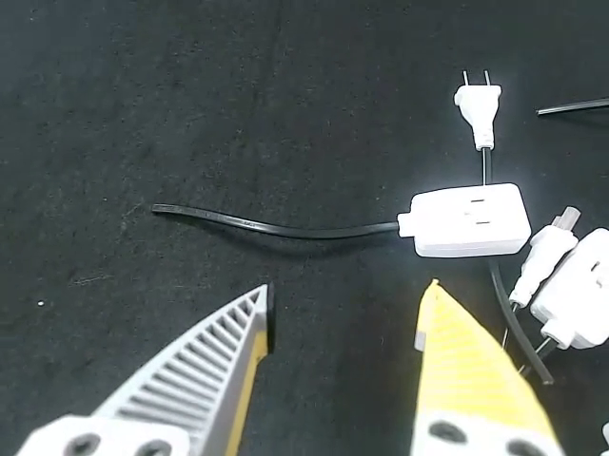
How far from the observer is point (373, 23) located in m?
0.288

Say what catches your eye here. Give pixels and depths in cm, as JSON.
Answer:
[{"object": "loose two-prong plug", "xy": [476, 100], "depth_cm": 24.6}]

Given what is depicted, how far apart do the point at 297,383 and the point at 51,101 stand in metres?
0.220

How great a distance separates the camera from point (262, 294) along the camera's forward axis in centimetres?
12.1

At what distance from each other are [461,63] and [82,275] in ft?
0.823

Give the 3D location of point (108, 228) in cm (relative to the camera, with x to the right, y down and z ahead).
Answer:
(-9.7, 0.3, 22.6)

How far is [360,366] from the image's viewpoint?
194 millimetres

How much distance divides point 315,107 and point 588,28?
0.192 meters

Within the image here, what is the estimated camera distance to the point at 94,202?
9.16 inches

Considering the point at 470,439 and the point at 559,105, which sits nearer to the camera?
the point at 470,439

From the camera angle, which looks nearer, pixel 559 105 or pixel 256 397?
pixel 256 397

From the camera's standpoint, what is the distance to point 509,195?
20.4cm

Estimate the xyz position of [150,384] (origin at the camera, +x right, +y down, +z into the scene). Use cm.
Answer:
(-2.9, 3.3, 8.9)

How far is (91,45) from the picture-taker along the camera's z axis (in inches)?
11.18

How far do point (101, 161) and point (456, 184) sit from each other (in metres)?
0.196

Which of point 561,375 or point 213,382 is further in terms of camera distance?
point 561,375

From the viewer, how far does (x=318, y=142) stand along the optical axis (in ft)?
0.811

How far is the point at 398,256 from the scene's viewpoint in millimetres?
216
